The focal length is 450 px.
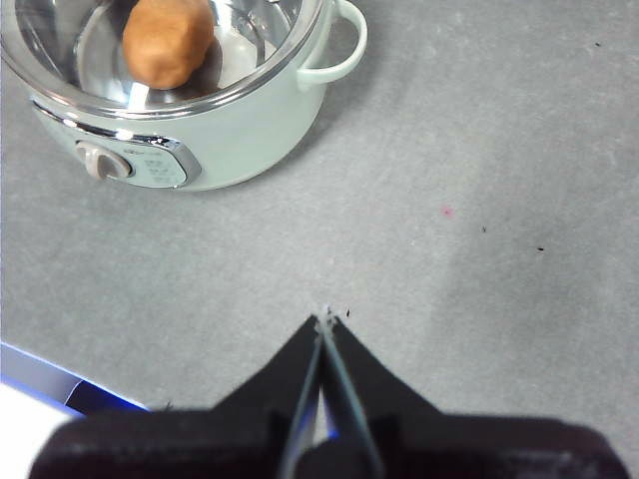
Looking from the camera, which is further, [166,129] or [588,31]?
[588,31]

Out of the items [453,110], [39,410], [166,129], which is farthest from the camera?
[453,110]

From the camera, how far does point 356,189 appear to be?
16.83 inches

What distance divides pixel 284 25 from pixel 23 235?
11.72 inches

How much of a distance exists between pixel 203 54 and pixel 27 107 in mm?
198

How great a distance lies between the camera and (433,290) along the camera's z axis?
402 millimetres

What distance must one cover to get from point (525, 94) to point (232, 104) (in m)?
0.32

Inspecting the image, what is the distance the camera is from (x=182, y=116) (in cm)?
29.0

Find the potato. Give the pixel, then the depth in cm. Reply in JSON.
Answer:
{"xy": [167, 41], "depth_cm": 34.3}

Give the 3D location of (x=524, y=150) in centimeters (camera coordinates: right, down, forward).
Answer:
(19.4, -8.7, 44.6)

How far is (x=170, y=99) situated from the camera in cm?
37.4

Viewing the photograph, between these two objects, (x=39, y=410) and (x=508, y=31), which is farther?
(x=508, y=31)

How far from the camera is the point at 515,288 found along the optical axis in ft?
1.33

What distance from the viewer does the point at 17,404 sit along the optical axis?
360 mm

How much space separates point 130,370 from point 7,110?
282mm

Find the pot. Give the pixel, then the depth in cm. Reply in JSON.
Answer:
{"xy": [229, 135], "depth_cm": 32.2}

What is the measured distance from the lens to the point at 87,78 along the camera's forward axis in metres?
0.40

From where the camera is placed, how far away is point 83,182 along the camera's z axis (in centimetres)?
41.7

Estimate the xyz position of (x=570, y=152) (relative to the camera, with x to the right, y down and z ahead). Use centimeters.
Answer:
(24.0, -8.5, 44.7)
